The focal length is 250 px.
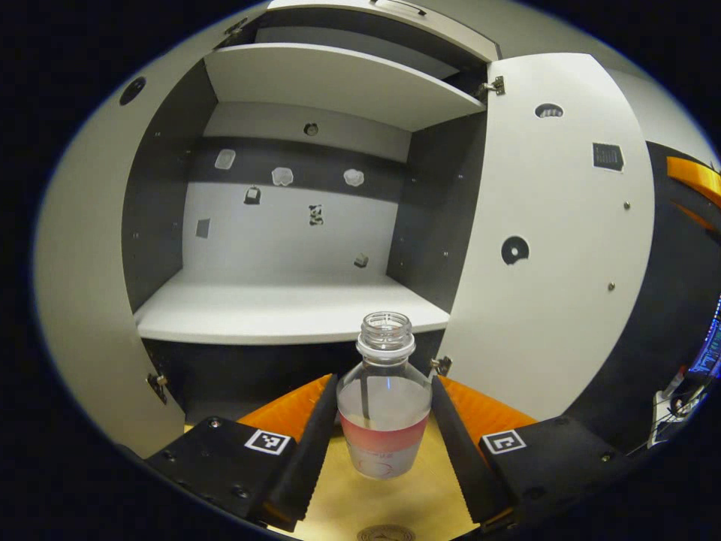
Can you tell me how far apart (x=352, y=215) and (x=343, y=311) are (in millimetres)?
279

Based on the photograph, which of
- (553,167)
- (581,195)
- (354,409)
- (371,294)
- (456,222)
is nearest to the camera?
(354,409)

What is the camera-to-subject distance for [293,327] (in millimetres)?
265

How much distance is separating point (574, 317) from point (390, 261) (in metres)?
0.44

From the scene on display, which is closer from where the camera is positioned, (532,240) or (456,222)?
(532,240)

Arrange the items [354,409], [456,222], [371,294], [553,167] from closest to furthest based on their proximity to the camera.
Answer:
1. [354,409]
2. [553,167]
3. [456,222]
4. [371,294]

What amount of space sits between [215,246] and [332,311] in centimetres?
31.5

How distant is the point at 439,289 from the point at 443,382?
0.934ft

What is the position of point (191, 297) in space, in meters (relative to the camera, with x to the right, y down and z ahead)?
(-0.256, 0.043, 0.295)

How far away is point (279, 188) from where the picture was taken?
449 mm

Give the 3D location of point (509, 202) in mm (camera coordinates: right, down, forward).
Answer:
(190, -102, 256)

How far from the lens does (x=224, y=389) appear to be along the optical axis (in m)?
0.32

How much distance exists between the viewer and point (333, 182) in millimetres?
482

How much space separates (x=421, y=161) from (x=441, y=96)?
0.612 ft

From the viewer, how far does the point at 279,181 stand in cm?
44.3

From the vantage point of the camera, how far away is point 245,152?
0.39 meters

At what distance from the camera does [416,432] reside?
0.338 ft

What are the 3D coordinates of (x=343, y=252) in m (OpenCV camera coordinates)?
(-0.039, -0.048, 0.550)

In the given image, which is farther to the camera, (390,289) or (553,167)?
(390,289)

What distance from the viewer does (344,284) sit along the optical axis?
18.65 inches

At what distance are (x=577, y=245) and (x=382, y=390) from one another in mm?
241

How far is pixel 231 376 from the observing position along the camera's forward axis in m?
0.36

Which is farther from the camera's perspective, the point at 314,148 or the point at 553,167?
the point at 314,148
